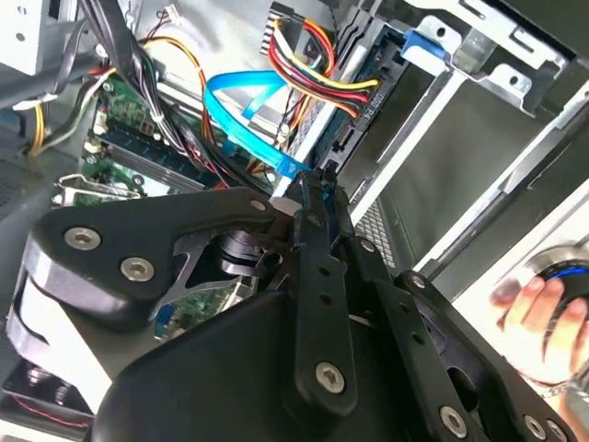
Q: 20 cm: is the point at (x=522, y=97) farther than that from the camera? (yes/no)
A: No.
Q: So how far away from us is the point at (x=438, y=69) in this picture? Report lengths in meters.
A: 0.137
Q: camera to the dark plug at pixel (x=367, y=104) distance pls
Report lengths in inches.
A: 5.8
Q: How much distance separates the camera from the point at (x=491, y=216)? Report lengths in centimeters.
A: 16.0
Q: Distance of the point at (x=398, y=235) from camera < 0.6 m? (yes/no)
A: Yes.
